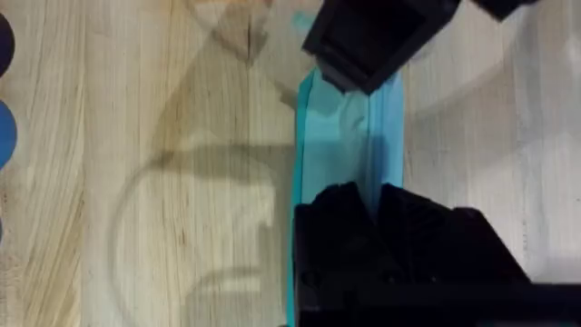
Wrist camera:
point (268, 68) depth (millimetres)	280
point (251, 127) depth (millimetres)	277
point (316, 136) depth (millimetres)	225
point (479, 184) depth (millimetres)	279
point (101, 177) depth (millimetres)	273
